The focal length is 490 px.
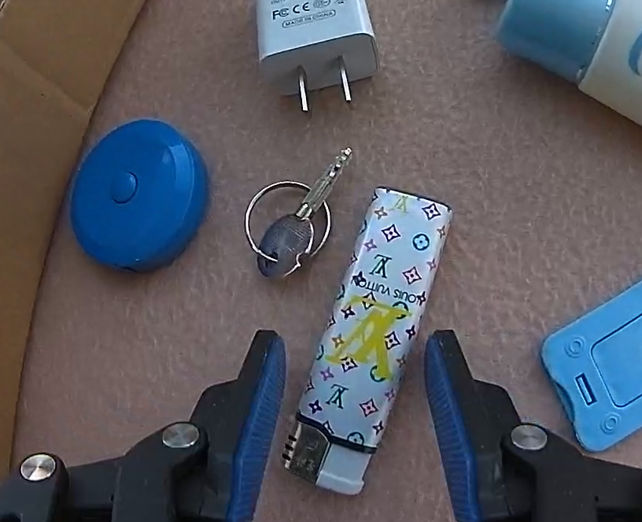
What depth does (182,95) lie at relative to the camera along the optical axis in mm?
161

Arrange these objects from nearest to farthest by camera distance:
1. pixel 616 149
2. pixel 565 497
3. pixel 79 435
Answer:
pixel 565 497
pixel 616 149
pixel 79 435

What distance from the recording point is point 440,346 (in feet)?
0.357

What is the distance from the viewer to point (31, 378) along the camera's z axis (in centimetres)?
15.3

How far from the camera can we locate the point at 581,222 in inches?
4.86

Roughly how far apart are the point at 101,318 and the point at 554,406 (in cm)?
14.1

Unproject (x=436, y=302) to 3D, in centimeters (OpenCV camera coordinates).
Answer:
(3.1, 1.2, 12.9)

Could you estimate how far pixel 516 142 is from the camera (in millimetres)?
132

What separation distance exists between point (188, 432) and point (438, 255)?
0.076m

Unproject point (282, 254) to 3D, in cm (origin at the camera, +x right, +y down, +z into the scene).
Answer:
(-1.1, -0.2, 13.6)

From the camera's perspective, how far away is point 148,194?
0.141m

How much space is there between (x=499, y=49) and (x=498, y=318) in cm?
8.5

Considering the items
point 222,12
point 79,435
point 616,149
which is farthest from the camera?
point 222,12

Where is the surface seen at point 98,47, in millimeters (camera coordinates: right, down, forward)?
(-84, -77, 155)

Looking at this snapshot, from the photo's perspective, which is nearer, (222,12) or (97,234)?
(97,234)

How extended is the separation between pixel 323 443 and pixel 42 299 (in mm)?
114

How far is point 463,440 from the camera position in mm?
80

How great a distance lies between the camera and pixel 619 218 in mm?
121

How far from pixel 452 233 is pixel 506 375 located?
0.042 meters

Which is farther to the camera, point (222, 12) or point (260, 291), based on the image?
point (222, 12)

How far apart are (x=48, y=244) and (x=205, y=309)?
69 millimetres

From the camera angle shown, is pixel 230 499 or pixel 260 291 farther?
pixel 260 291

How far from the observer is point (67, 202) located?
0.530ft
